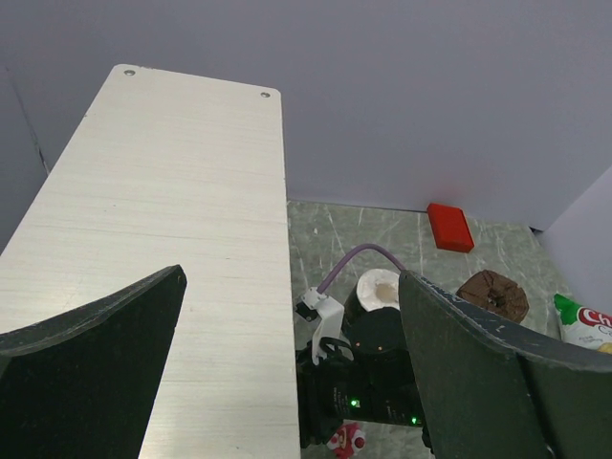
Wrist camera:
camera-to-point at (267, 274) distance - 28.7 centimetres.
the point at (501, 131) depth (from camera) - 77.7 centimetres.
the point at (379, 272) distance from viewpoint - 63.5 centimetres.
which farther the point at (253, 263) or the point at (65, 124) - The point at (65, 124).
camera depth of the point at (52, 340) - 7.7 centimetres.
depth to the point at (261, 226) - 32.0 centimetres.
